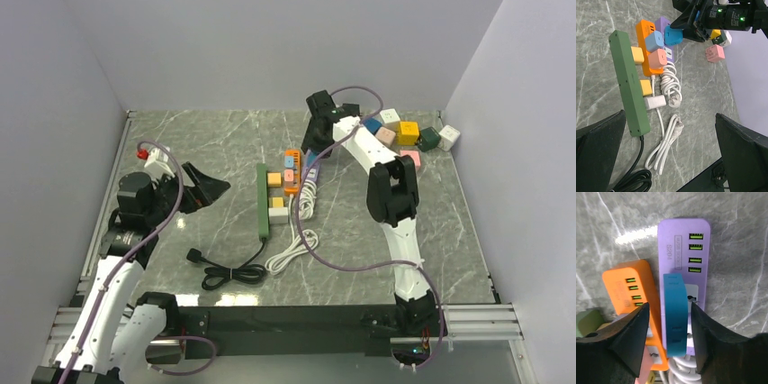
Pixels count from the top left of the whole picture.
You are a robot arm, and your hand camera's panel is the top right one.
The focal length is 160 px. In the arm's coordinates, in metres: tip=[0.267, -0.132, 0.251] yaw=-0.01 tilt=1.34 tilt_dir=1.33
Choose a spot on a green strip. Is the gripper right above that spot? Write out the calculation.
Green strip: pixel (629, 84)
Going straight down, the gripper lands at: (588, 135)
Error right in the image ~ 0.048 m
Error up in the image ~ 0.112 m
Image right, in the arm's axes = (cos(yaw), sin(yaw)) = (cos(-0.01), sin(-0.01)) = (1.000, -0.010)
Image up, in the arm's axes = (-sin(yaw), cos(yaw)) = (0.010, 1.000)
Move = error right * image right + error up * image up = 0.048 * (1.000, -0.010) + 0.112 * (0.010, 1.000) = (0.049, 0.112) m
Goal = tip + move = (0.267, -0.132) + (0.049, 0.112) = (0.316, -0.020) m
Distance to move = sqrt(0.049**2 + 0.112**2) = 0.122 m
Lined up (within 0.02 m)? 0.122 >= 0.02, so no
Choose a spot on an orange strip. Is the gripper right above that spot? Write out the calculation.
Orange strip: pixel (644, 48)
Going straight down, the gripper lands at: (588, 135)
Error right in the image ~ 0.085 m
Error up in the image ~ 0.240 m
Image right, in the arm's axes = (cos(yaw), sin(yaw)) = (cos(-0.01), sin(-0.01)) = (1.000, -0.010)
Image up, in the arm's axes = (-sin(yaw), cos(yaw)) = (0.010, 1.000)
Move = error right * image right + error up * image up = 0.085 * (1.000, -0.010) + 0.240 * (0.010, 1.000) = (0.087, 0.239) m
Goal = tip + move = (0.267, -0.132) + (0.087, 0.239) = (0.354, 0.107) m
Distance to move = sqrt(0.087**2 + 0.239**2) = 0.254 m
Lined up (within 0.02 m)? 0.254 >= 0.02, so no
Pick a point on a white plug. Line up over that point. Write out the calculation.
White plug: pixel (655, 102)
Going straight down, the gripper lands at: (588, 135)
Error right in the image ~ 0.115 m
Error up in the image ~ 0.084 m
Image right, in the arm's axes = (cos(yaw), sin(yaw)) = (cos(-0.01), sin(-0.01)) = (1.000, -0.010)
Image up, in the arm's axes = (-sin(yaw), cos(yaw)) = (0.010, 1.000)
Move = error right * image right + error up * image up = 0.115 * (1.000, -0.010) + 0.084 * (0.010, 1.000) = (0.116, 0.083) m
Goal = tip + move = (0.267, -0.132) + (0.116, 0.083) = (0.383, -0.049) m
Distance to move = sqrt(0.116**2 + 0.083**2) = 0.143 m
Lined up before moving (within 0.02 m)? 0.143 >= 0.02, so no
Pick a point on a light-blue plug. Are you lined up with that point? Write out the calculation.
Light-blue plug: pixel (655, 40)
Going straight down, the gripper lands at: (588, 135)
Error right in the image ~ 0.087 m
Error up in the image ~ 0.240 m
Image right, in the arm's axes = (cos(yaw), sin(yaw)) = (cos(-0.01), sin(-0.01)) = (1.000, -0.010)
Image up, in the arm's axes = (-sin(yaw), cos(yaw)) = (0.010, 1.000)
Move = error right * image right + error up * image up = 0.087 * (1.000, -0.010) + 0.240 * (0.010, 1.000) = (0.089, 0.239) m
Goal = tip + move = (0.267, -0.132) + (0.089, 0.239) = (0.356, 0.107) m
Distance to move = sqrt(0.089**2 + 0.239**2) = 0.255 m
Lined up (within 0.02 m)? 0.255 >= 0.02, so no
